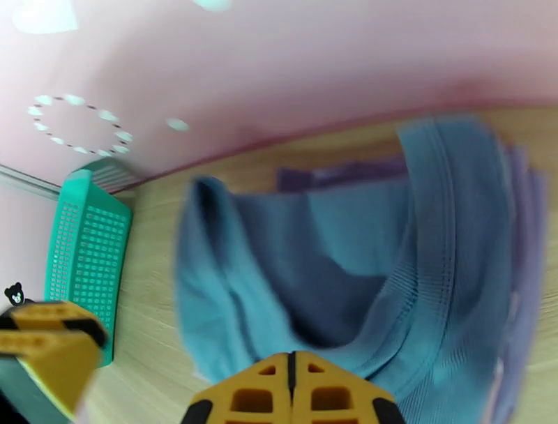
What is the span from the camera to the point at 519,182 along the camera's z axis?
128 mm

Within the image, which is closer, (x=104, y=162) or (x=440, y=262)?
(x=440, y=262)

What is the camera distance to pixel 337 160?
246 millimetres

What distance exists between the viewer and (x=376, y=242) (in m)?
0.157

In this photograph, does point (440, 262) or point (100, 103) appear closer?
point (440, 262)

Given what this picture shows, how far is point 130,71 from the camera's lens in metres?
0.197

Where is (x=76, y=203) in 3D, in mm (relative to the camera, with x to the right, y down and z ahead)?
(-456, -35, 501)

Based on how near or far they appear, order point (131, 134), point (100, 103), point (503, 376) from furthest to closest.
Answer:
point (131, 134), point (100, 103), point (503, 376)

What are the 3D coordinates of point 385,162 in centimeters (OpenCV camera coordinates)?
(7.4, -4.4, 21.3)

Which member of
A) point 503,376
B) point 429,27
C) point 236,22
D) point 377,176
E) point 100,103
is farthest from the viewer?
point 100,103

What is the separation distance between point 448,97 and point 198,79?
20.2 centimetres

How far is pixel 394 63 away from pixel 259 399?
0.669 feet

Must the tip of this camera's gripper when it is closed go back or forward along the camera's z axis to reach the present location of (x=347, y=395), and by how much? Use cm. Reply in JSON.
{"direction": "back", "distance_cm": 2.3}

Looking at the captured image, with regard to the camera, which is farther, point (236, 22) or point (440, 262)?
point (236, 22)

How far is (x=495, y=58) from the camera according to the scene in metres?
0.134

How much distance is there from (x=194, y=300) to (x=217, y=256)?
3.8 cm

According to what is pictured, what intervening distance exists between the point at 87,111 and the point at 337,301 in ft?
1.046

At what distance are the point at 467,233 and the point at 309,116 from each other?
179mm

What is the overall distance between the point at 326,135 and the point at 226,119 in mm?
98

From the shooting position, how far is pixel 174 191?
0.373m

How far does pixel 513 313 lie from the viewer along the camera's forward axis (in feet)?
0.380

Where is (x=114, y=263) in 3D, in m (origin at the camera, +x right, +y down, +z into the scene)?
(-0.274, 0.068, 0.398)

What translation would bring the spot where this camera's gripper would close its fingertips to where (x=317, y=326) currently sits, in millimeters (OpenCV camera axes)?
(14, 12, 70)

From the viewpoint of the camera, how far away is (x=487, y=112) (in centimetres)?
18.0

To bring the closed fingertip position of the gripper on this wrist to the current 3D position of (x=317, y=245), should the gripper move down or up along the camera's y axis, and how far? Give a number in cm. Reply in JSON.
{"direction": "up", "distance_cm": 3.3}

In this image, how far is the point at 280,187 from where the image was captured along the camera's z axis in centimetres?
24.7

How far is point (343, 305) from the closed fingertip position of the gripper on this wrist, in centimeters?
7.6
